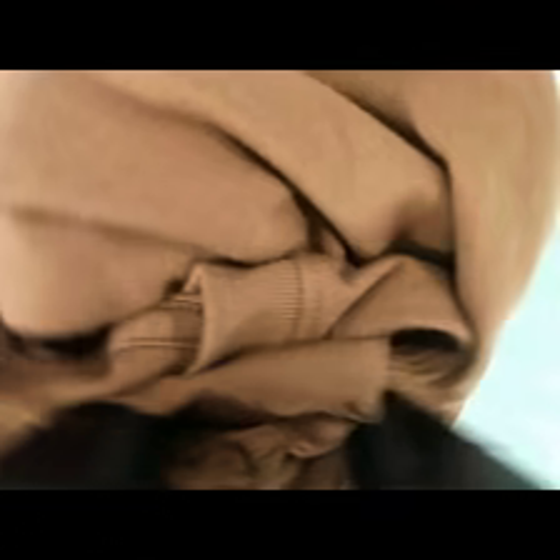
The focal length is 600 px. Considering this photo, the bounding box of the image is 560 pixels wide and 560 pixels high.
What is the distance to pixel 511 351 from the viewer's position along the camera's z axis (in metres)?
0.186

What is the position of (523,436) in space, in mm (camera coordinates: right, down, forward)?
(88, 49, 201)

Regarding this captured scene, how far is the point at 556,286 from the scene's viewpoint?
0.174 m

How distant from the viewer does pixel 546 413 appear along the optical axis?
0.194m

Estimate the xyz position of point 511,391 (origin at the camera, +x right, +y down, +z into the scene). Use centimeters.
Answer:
(8.1, 3.3, 19.4)

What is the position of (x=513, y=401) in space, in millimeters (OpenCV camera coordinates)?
(82, 36, 195)

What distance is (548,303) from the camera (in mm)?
177

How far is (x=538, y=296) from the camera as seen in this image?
17.6cm

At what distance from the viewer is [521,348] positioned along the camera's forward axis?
0.609ft

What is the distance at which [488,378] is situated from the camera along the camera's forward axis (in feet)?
0.632

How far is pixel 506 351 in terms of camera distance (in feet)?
0.613

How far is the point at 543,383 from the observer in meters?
0.189
